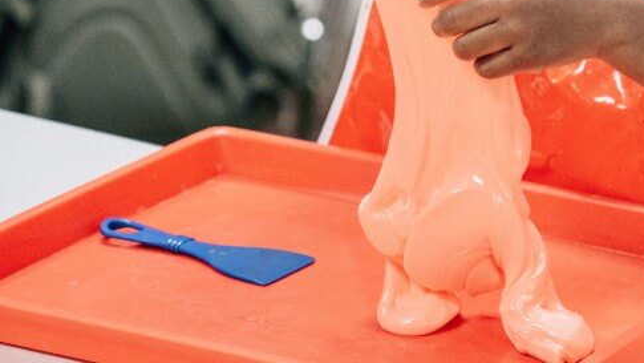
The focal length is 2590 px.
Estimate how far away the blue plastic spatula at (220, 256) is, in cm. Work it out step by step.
Opposite edges: (99, 227), (307, 268)
Physical size ≈ 12.3 cm
Apparent size = √((307 − 99)² + (268 − 227)²) = 212 px
Distance = focal length × physical size / apparent size = 2590 × 12.3 / 212 = 150.3 cm
